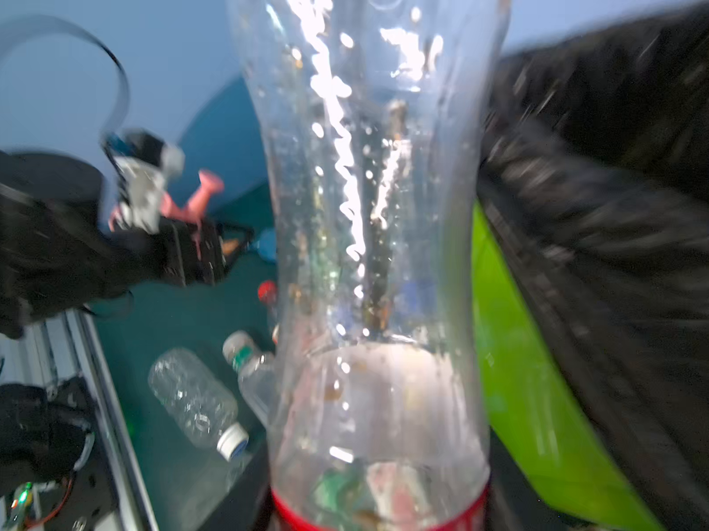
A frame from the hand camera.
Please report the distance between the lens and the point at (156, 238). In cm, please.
29.2
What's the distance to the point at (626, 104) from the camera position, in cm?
25.7
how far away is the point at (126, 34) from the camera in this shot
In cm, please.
44.2
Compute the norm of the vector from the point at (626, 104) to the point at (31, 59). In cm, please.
71.6
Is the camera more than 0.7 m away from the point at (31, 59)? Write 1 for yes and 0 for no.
0
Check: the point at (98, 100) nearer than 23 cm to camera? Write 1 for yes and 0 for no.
0
